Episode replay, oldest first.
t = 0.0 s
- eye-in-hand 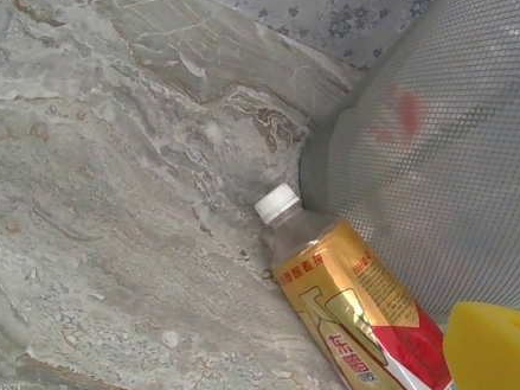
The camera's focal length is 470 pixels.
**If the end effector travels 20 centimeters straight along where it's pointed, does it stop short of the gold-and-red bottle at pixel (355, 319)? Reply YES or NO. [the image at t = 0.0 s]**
NO

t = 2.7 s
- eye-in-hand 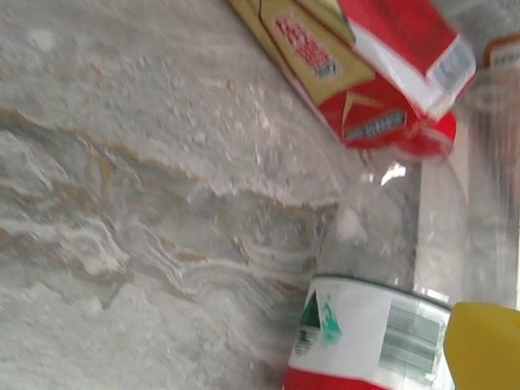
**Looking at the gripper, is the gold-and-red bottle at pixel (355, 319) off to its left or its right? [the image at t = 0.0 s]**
right

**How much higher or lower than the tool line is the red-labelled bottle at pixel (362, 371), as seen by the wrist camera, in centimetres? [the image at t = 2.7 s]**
7.6 down

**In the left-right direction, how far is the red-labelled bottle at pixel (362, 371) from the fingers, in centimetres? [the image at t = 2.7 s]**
5.6 right

